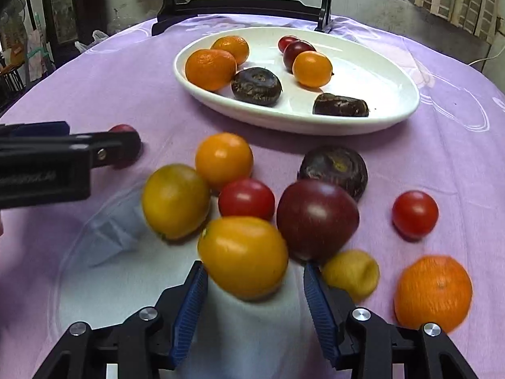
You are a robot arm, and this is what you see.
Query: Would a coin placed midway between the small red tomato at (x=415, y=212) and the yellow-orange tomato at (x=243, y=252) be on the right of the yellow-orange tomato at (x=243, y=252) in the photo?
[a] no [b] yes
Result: b
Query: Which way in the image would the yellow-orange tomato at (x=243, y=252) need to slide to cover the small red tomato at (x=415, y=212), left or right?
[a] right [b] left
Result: a
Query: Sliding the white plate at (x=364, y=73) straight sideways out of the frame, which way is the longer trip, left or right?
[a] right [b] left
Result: b
